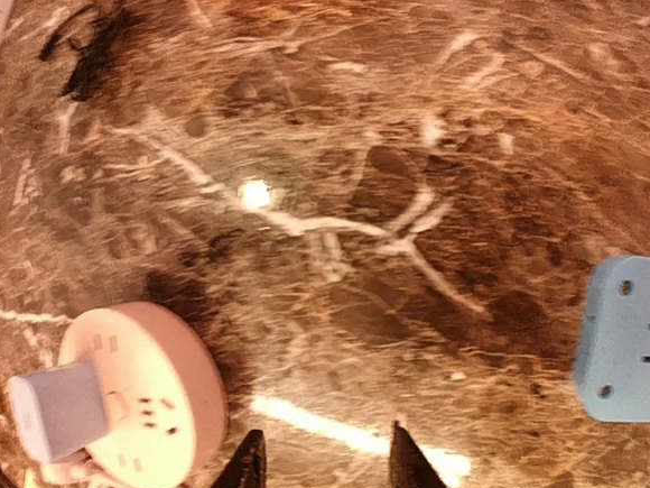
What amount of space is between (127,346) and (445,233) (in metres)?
0.149

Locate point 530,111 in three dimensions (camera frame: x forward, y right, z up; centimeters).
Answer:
(13.5, 8.4, 5.4)

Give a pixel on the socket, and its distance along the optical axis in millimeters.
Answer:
(146,396), 155 millimeters

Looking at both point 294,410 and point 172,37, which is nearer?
point 294,410

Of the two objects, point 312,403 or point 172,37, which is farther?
point 172,37

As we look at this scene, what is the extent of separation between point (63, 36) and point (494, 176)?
0.321 m

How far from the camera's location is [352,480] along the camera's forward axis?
6.13 inches

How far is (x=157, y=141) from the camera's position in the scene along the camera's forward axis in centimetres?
18.9

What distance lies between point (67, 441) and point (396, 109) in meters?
0.212

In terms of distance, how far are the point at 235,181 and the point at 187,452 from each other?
0.418 ft

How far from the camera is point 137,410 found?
157 millimetres

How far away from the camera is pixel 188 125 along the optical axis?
18.3 centimetres

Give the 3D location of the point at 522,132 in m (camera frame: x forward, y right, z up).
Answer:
(0.136, 0.080, 0.045)

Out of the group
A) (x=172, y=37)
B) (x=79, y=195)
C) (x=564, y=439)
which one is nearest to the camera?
(x=564, y=439)

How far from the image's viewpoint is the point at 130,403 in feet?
0.521

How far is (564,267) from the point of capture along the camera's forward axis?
131 millimetres

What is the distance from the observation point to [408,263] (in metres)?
0.150

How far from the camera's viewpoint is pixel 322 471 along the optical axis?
160mm
